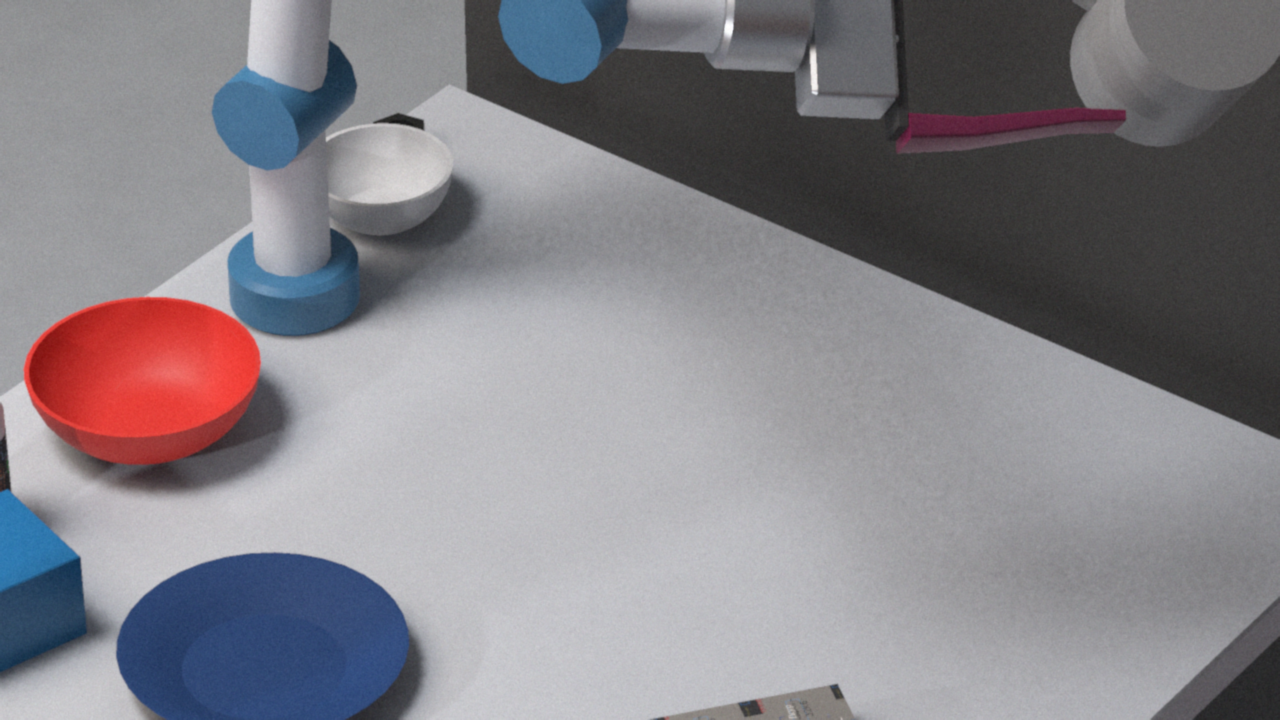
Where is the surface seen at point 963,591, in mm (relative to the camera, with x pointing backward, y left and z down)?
(-2920, -182, 130)

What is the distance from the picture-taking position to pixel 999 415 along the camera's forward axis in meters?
3.053

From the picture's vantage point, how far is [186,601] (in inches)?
113.90

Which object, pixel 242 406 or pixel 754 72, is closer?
pixel 242 406

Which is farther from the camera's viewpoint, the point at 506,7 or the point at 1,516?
the point at 1,516

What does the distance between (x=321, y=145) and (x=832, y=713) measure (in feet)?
1.663

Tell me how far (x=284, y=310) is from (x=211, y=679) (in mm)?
323

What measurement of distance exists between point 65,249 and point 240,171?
0.190 meters

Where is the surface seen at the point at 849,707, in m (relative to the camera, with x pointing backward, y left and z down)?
(-2.804, -0.113, 0.187)

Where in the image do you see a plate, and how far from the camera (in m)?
(262, 641), 2.880 m

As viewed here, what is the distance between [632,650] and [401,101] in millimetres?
1942

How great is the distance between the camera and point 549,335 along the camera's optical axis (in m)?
3.118

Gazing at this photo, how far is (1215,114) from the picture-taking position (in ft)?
8.962

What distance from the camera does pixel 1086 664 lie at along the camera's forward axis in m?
2.869

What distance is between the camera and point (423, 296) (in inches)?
124.02

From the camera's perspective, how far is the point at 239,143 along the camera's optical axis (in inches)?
120.09

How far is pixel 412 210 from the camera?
3169mm

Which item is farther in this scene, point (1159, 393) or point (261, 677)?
point (1159, 393)
